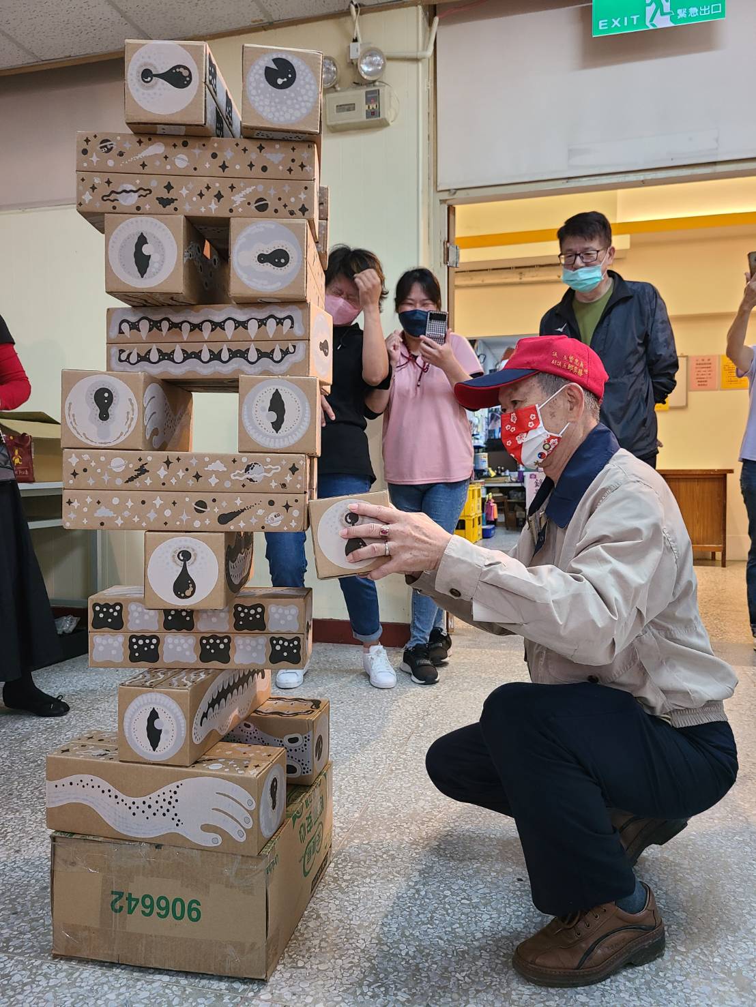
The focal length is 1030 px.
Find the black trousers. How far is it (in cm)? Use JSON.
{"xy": [580, 778], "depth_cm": 174.4}
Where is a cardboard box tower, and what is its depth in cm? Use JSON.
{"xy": [132, 464], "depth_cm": 184.5}
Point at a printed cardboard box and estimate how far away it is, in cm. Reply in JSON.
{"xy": [192, 896], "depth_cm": 177.4}
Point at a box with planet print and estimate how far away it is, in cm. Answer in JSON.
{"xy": [187, 471], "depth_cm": 183.1}
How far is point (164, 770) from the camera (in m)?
1.795
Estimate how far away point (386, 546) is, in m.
1.744
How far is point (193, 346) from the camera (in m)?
1.916
